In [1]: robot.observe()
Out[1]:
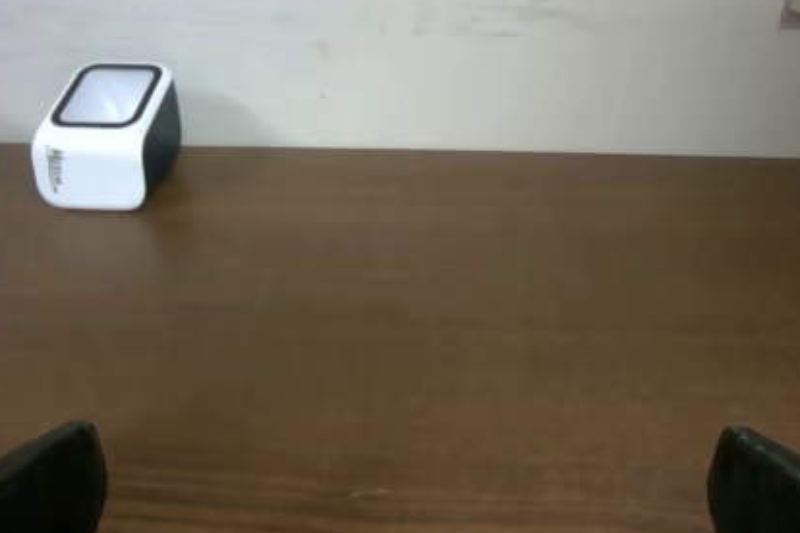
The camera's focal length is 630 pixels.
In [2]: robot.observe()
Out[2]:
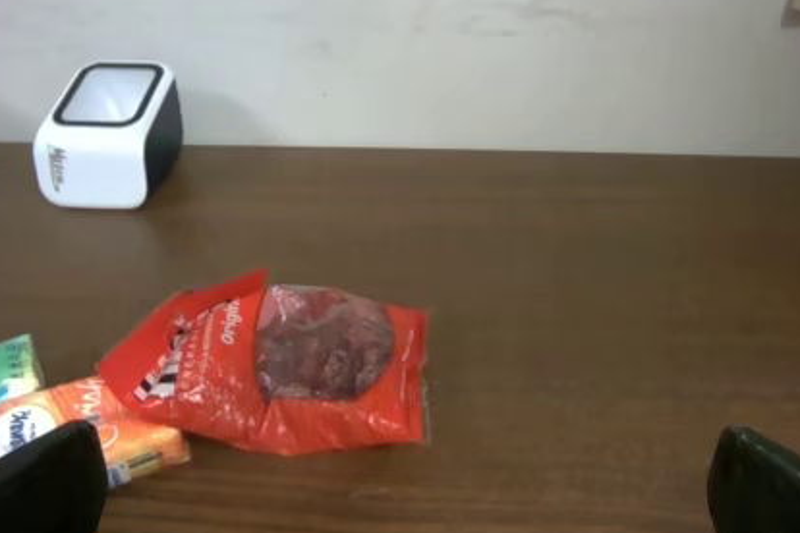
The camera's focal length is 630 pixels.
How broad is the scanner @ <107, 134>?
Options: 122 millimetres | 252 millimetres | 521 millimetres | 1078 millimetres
122 millimetres
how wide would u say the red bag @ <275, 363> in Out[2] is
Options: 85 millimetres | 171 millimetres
85 millimetres
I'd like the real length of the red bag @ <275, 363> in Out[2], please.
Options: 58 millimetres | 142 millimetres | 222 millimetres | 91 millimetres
142 millimetres
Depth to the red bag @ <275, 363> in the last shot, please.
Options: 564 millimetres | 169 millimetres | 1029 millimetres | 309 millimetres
309 millimetres
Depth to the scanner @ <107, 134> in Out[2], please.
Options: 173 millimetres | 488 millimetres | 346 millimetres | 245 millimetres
488 millimetres
